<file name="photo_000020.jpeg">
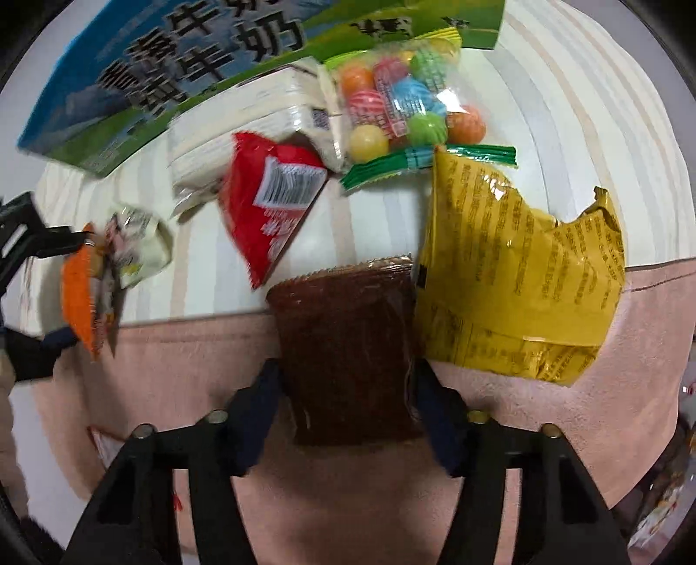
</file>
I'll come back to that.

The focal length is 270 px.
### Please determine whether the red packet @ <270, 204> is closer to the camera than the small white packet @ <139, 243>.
yes

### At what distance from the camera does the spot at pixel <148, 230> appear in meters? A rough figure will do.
0.13 meters

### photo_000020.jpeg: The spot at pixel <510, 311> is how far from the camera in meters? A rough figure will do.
0.07 meters

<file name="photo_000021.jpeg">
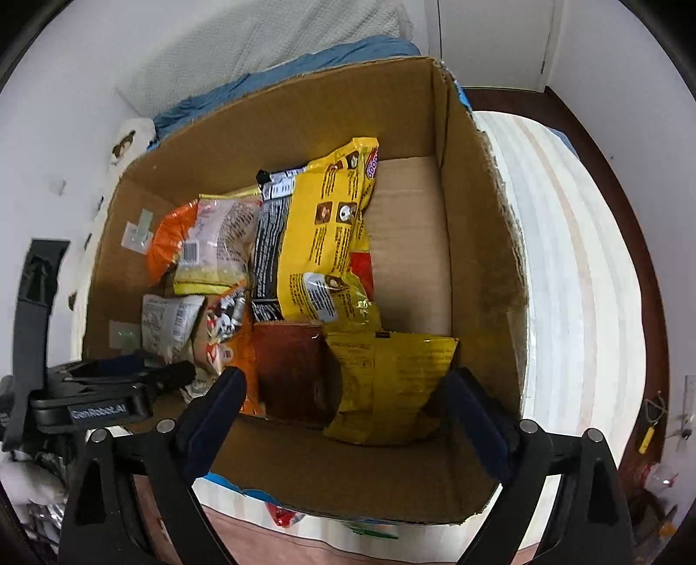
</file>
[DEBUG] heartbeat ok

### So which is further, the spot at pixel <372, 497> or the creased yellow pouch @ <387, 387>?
the creased yellow pouch @ <387, 387>

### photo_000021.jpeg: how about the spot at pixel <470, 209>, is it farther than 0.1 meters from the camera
yes

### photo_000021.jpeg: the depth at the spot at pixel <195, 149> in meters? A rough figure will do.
0.21 meters

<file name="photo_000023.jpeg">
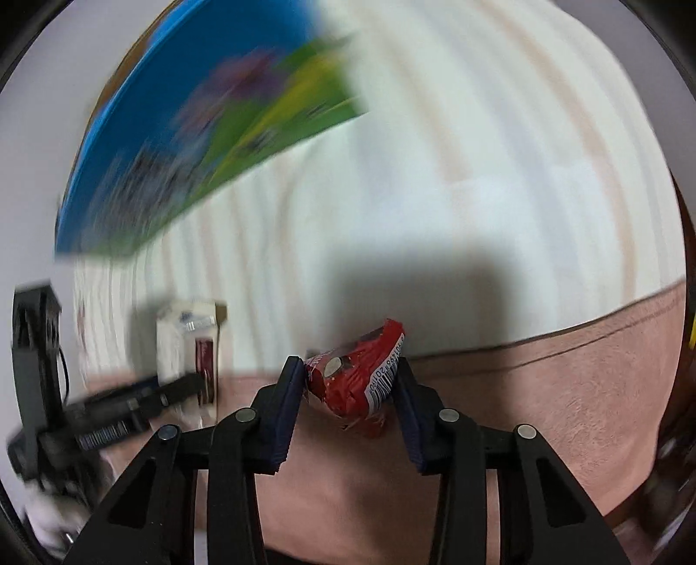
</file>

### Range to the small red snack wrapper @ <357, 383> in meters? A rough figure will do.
0.09 meters

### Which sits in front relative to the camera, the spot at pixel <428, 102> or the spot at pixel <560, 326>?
the spot at pixel <560, 326>

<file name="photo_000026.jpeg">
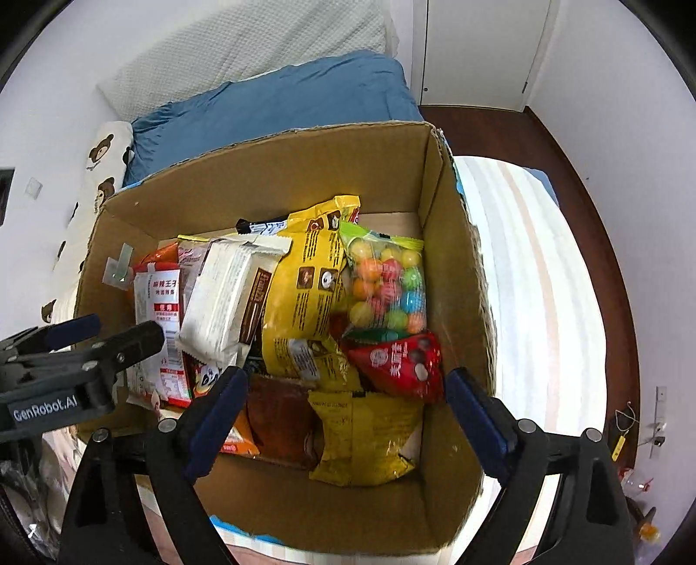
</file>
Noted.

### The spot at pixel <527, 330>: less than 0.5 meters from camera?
yes

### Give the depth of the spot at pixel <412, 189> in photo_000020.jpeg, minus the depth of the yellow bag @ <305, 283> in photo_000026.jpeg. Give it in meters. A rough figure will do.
-0.10 meters

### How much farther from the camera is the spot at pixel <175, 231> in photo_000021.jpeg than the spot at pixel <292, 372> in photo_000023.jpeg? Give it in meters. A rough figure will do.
0.14 meters

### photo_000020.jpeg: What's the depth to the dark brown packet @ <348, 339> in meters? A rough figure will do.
0.10 meters

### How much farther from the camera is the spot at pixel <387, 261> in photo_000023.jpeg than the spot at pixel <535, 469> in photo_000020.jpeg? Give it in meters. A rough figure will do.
0.08 meters

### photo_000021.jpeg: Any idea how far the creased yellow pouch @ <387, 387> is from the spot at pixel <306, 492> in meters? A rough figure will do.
0.09 meters

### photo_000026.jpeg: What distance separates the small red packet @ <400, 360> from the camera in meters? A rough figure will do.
0.18 meters

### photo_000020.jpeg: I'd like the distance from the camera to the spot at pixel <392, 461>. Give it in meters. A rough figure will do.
0.11 meters

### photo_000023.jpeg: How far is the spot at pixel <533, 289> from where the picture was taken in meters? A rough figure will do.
0.10 meters

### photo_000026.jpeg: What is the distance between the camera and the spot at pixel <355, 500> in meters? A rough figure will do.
0.17 meters

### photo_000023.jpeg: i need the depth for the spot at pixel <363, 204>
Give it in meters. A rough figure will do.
0.13 meters

